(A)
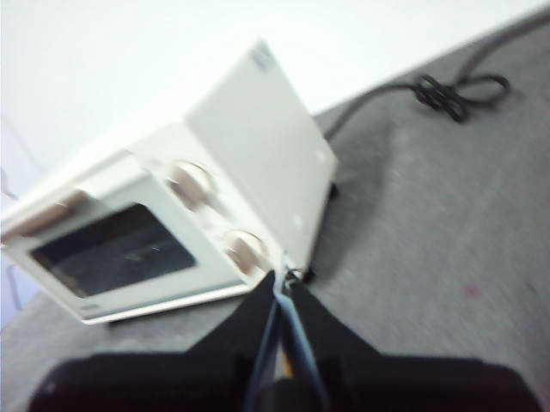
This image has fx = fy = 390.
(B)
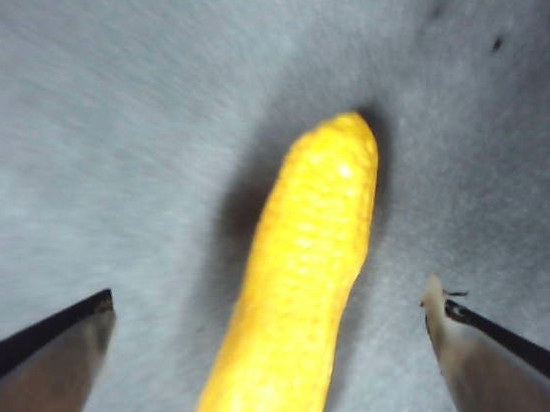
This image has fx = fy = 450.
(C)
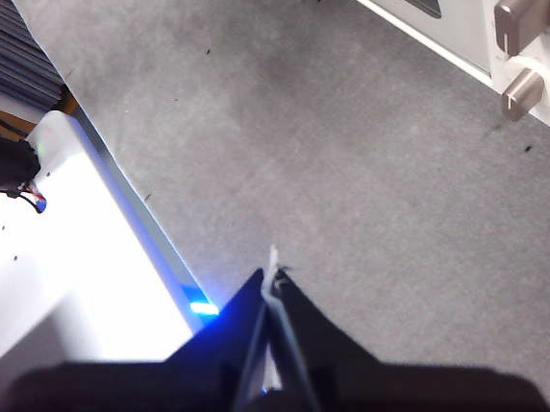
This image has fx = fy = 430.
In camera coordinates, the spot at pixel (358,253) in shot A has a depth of 38 cm.
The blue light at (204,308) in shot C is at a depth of 39 cm.
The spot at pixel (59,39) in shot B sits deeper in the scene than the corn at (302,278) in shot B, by 4 cm.
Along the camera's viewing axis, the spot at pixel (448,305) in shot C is 29 cm out.
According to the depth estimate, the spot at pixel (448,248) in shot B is 17 cm from the camera.
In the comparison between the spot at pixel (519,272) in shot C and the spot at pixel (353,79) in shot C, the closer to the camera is the spot at pixel (519,272) in shot C.
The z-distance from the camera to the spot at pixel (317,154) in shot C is 36 cm.
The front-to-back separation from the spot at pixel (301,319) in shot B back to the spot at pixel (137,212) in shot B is 4 cm.
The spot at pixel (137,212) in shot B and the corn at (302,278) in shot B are 8 cm apart.
